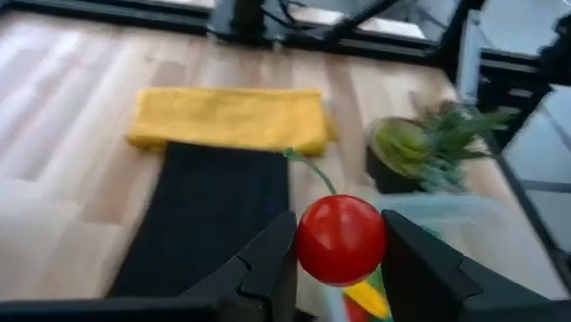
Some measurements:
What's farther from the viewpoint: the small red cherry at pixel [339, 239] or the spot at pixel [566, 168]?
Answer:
The spot at pixel [566, 168]
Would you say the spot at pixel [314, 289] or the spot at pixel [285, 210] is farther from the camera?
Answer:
The spot at pixel [285, 210]
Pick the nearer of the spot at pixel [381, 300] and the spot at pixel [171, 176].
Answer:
The spot at pixel [381, 300]
